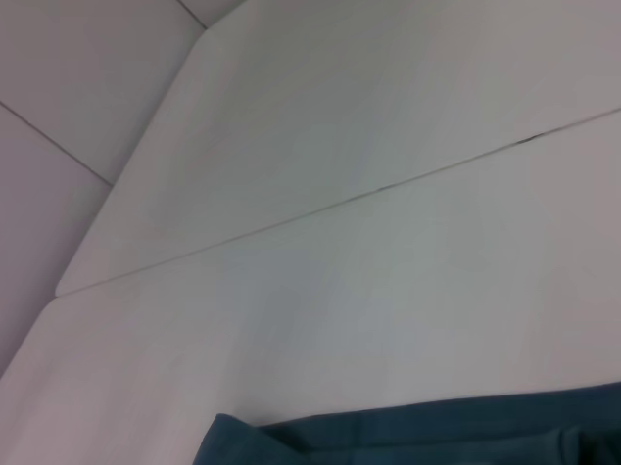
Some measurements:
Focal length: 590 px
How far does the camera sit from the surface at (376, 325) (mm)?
I'd say 360 millimetres.

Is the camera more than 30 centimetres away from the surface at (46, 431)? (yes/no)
yes

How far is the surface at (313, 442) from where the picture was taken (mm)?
Its depth is about 337 millimetres.

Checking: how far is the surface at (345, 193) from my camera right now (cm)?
About 47.5 centimetres.

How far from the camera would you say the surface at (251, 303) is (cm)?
The depth is 47.2 centimetres.

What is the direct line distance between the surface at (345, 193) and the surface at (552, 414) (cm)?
It's about 26.0 centimetres.

